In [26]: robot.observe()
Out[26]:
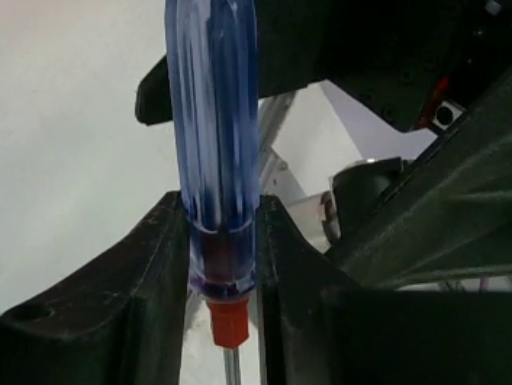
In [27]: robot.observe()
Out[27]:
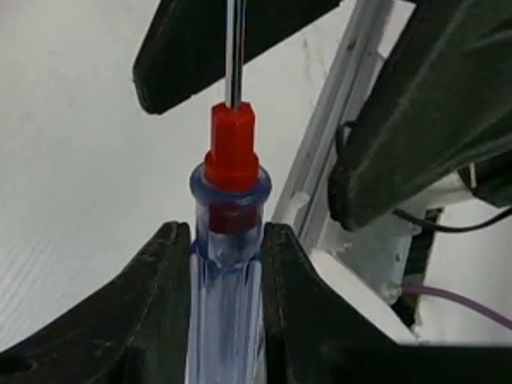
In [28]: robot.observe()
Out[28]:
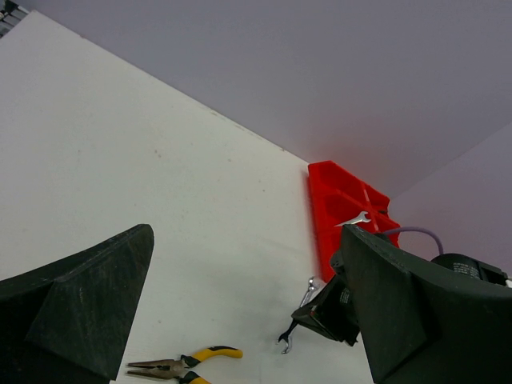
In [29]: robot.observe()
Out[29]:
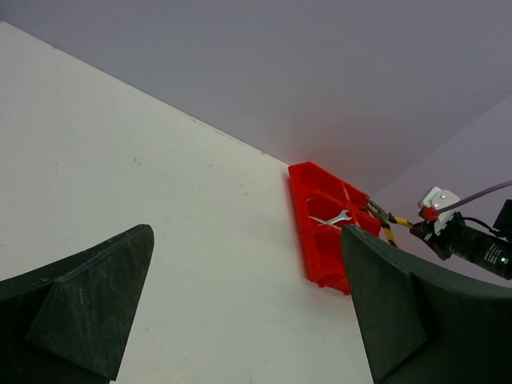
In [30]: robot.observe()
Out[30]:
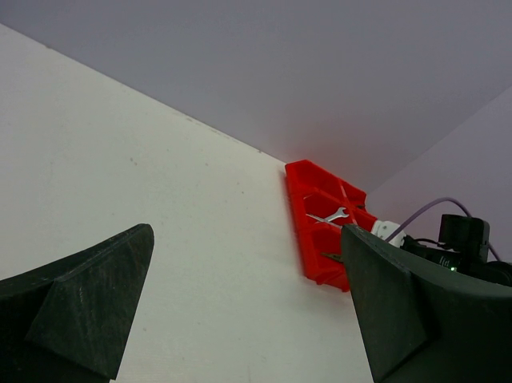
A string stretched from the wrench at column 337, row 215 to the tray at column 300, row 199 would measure 12.3 cm.
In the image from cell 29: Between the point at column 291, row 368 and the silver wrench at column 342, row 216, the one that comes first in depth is the point at column 291, row 368.
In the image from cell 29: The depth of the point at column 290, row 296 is 64.3 cm.
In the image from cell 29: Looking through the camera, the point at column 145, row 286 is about 46.4 cm away.
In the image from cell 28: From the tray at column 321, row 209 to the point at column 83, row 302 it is 73.3 cm.
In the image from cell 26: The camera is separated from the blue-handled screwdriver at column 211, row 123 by 11.3 cm.
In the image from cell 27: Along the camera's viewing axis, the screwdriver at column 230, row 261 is 14.0 cm out.
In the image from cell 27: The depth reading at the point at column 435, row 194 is 50.0 cm.
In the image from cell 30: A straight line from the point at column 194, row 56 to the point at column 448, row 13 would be 58.1 cm long.
